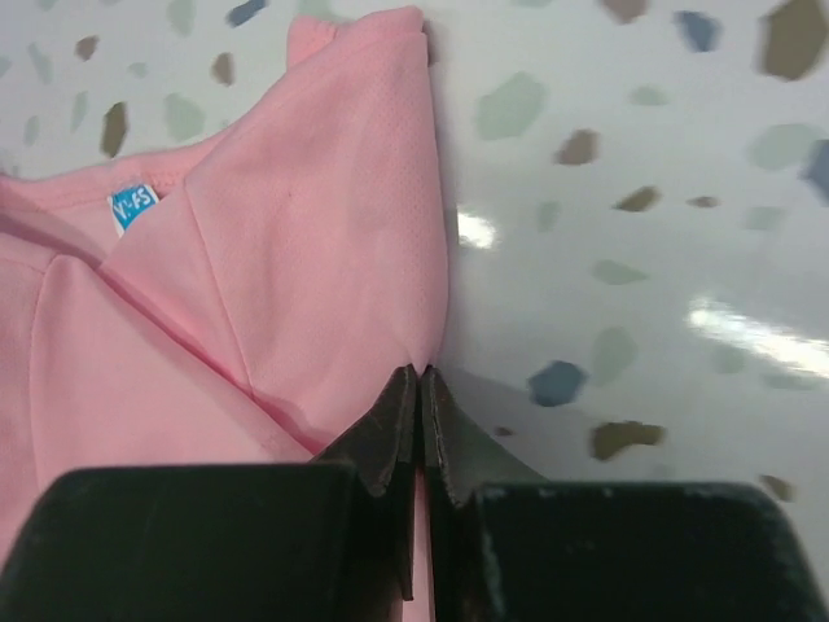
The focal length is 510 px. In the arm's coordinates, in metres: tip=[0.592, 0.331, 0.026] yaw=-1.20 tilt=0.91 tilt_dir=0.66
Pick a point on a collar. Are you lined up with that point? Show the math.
Collar: at (412, 311)
Going straight down, the gripper lands at: (420, 380)
Error right in the picture ≈ 0.000 m
Error up in the picture ≈ 0.019 m
Picture right, in the arm's axes = (cos(yaw), sin(yaw)) = (cos(-1.20), sin(-1.20)) = (0.362, -0.932)
Picture up, in the arm's axes = (-sin(yaw), cos(yaw)) = (0.932, 0.362)
Move = error right × picture right + error up × picture up = 0.000 × (0.362, -0.932) + 0.019 × (0.932, 0.362) = (0.018, 0.007) m
Target = tip + move = (0.592, 0.331) + (0.018, 0.007) = (0.610, 0.338) m
Distance to move = √(0.018² + 0.007²) = 0.019 m
Lined up (within 0.02 m)? 0.019 < 0.02, so yes
